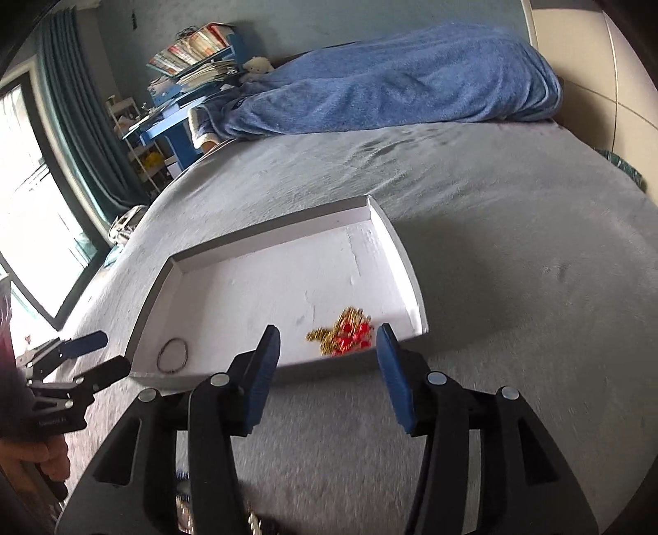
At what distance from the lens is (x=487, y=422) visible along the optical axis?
58mm

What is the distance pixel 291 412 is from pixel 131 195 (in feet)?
7.014

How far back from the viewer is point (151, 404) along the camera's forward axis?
0.193 feet

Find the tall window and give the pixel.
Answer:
(24, 214)

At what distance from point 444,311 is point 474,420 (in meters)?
0.147

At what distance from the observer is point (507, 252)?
21.9 centimetres

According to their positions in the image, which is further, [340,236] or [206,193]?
[206,193]

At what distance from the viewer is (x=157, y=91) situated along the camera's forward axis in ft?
3.777

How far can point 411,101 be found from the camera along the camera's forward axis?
0.618 m

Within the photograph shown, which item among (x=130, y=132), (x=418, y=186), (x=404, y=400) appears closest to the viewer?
(x=404, y=400)

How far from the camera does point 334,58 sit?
759 mm

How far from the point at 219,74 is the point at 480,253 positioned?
51.20 inches

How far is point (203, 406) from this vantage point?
6.0 centimetres

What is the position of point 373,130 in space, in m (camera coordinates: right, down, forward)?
(0.142, -0.417, 0.669)

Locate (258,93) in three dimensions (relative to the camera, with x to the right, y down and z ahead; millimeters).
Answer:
(-297, -781, 893)

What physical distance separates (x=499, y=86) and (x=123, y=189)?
2.297m

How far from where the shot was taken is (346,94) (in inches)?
26.52

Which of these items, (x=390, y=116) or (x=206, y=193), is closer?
(x=206, y=193)
